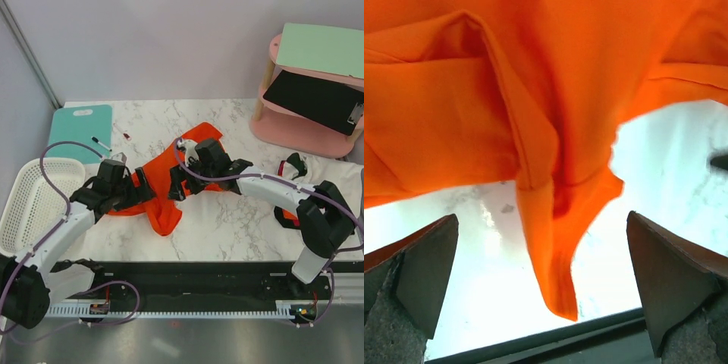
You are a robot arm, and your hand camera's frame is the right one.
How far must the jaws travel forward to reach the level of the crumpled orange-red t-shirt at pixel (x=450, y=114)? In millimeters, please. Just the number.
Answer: 53
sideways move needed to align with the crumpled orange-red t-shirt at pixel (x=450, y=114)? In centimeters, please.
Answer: 5.0 left
